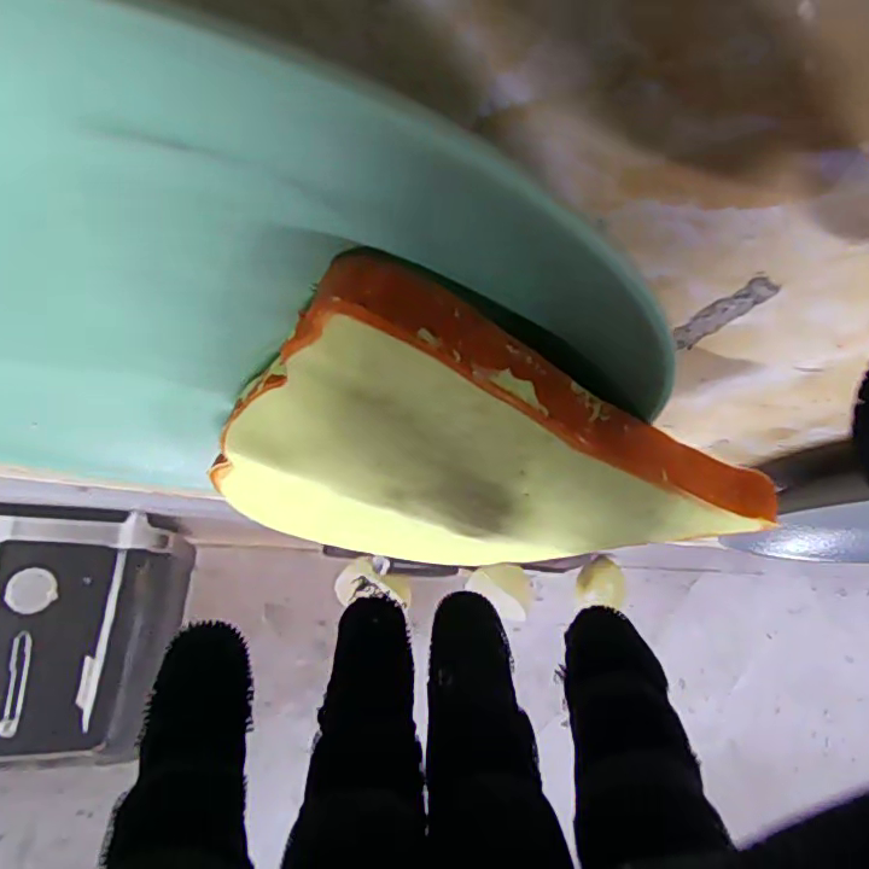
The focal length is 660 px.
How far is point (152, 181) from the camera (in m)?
0.084
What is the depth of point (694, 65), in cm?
7.7
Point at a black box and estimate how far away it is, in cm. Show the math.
Location: (44, 636)
Edges: (38, 763), (60, 506)
Size in pixels = √((60 - 38)² + (763 - 506)²) = 258 px
True size ≈ 11.3 cm
Distance = focal length × true size / size in pixels = 660 × 11.3 / 258 = 28.9 cm
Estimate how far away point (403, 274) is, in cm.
10.5
